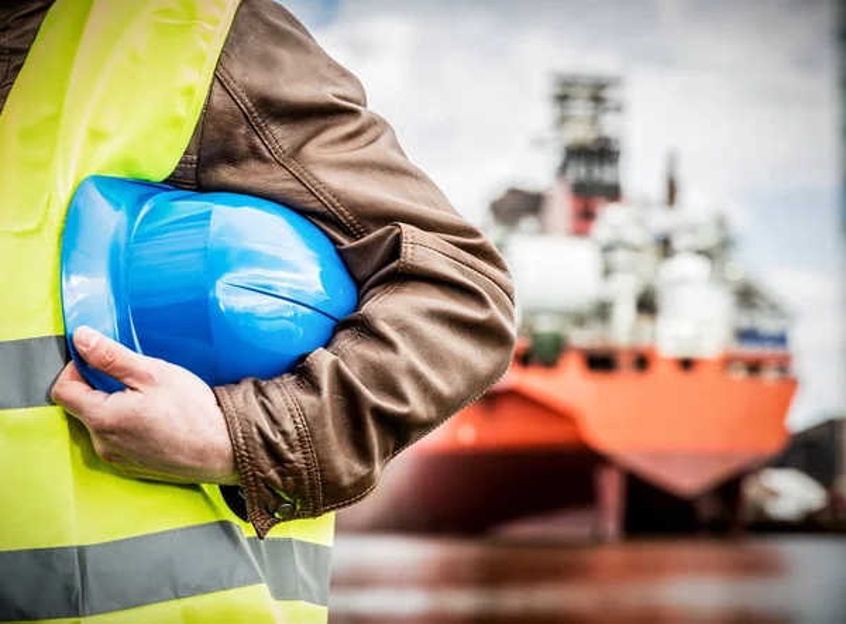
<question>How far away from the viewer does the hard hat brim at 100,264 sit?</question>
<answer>Looks like 117.9 cm.</answer>
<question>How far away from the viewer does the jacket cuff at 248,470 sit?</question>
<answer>Looks like 118.1 cm.</answer>
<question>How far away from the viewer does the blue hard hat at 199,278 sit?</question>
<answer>Looks like 118.7 cm.</answer>
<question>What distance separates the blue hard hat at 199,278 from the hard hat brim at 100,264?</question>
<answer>Best guess: 7.1 cm.</answer>
